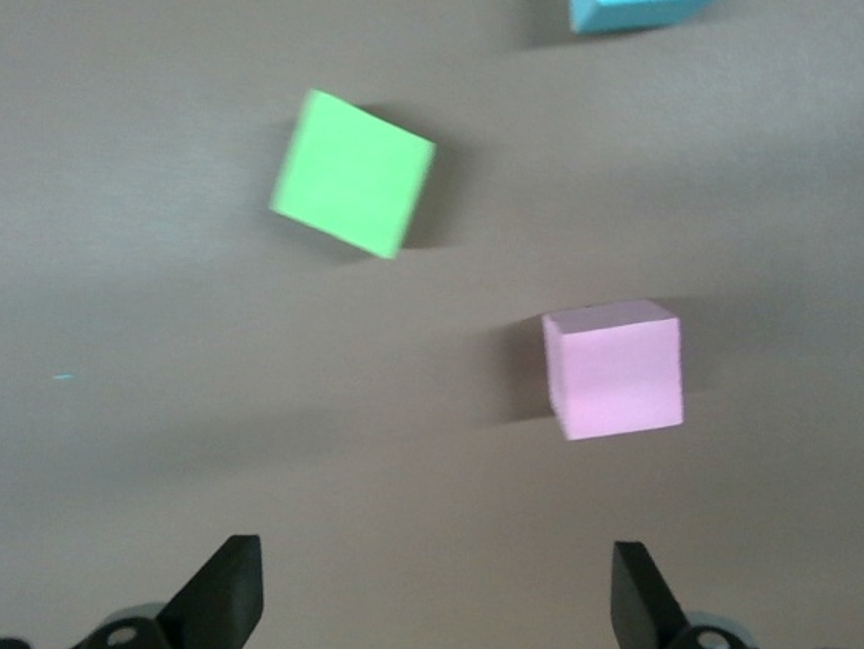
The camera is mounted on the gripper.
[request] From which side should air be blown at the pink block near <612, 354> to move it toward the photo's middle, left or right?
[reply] right
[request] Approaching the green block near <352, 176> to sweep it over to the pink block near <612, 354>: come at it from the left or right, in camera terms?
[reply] left
